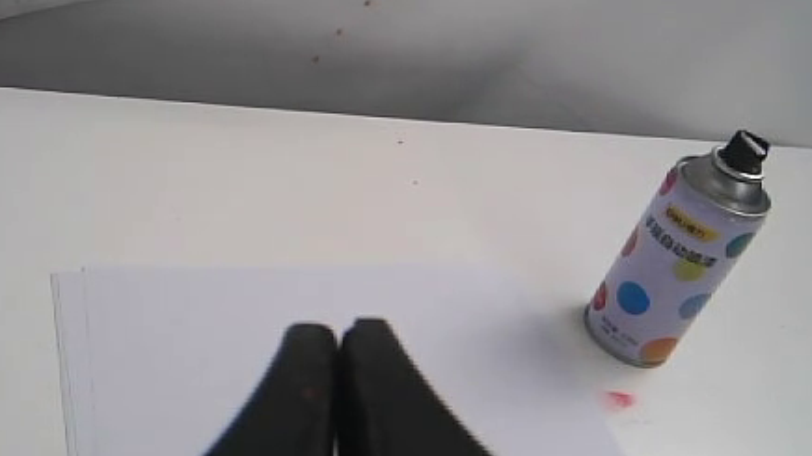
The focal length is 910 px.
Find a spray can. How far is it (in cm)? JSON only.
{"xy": [708, 211], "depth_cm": 53.8}
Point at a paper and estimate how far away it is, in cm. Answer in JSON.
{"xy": [166, 347], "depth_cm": 51.7}
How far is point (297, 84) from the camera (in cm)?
83.2
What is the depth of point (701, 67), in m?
0.90
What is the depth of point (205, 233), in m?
0.60
